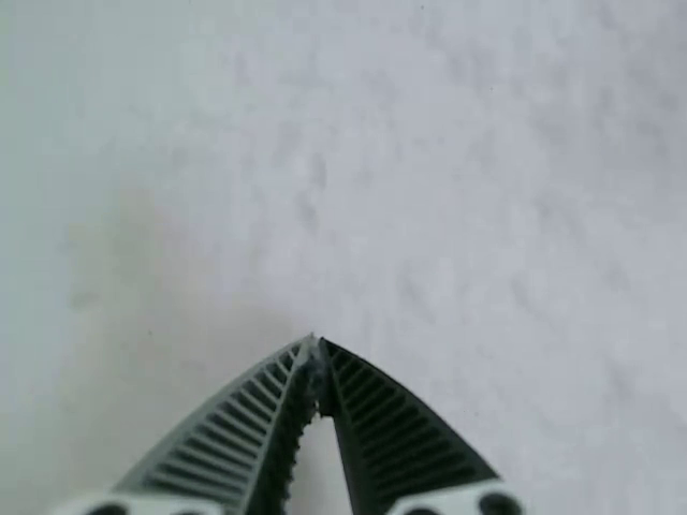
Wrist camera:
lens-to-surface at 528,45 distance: 5.6 inches
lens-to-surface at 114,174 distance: 6.4 inches
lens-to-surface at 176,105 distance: 6.4 inches
